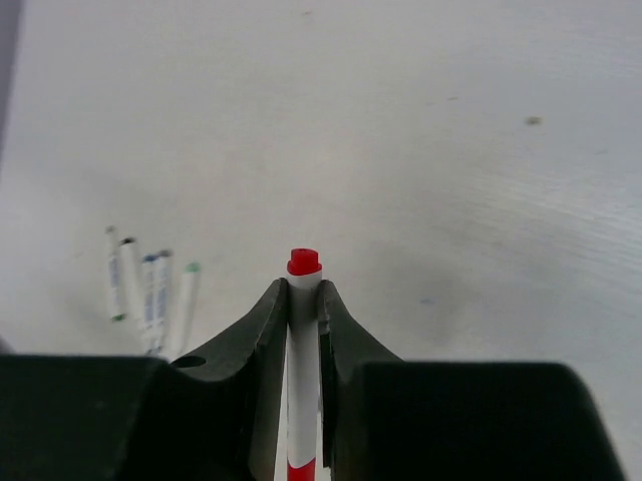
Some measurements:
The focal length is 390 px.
Pixel (x=308, y=405) appears at a camera distance of 156 mm.
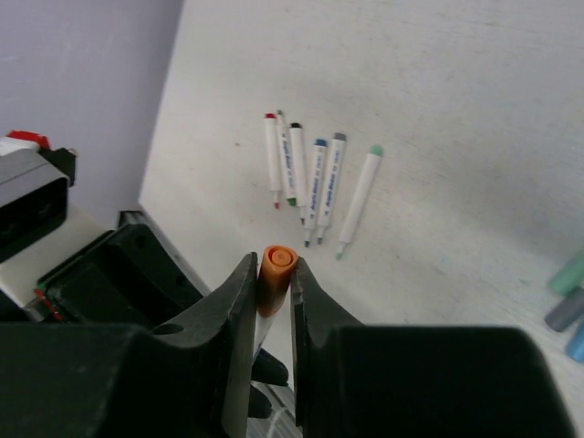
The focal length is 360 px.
Pixel (x=204, y=184) appears at a camera distance of 530 mm.
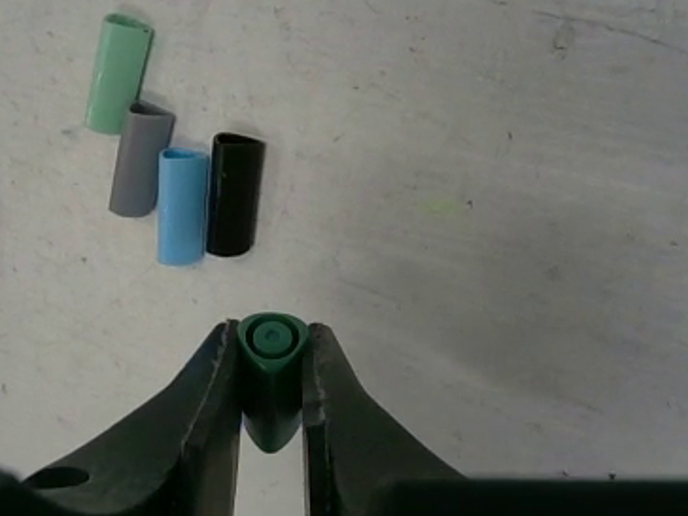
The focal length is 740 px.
Pixel (x=399, y=324) appears at a camera distance of 186 mm.
